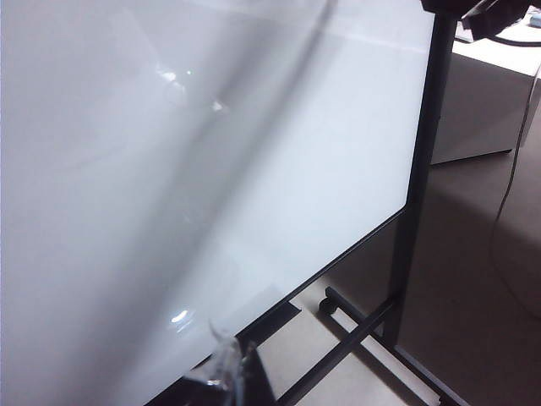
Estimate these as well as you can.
Find the depth of the surface at (12, 242). A rough figure will do. Reply in plain English.
Answer:
Approximately 319 mm.
depth from camera for the surface at (434, 19)
A rough figure will do. Reply in plain English.
Answer:
That's 535 mm.
Of the two, the surface at (172, 82) and the surface at (230, 113), which is closest to the camera? Reply in plain English.
Answer:
Pretty sure it's the surface at (172, 82).
Compared with the surface at (361, 376), is the surface at (296, 141) closer to the camera?
Answer:
Yes.
Estimate the real-world distance between the surface at (361, 376) and the surface at (12, 242). A rough figure will do. Reply in plain English.
Answer:
About 1134 mm.
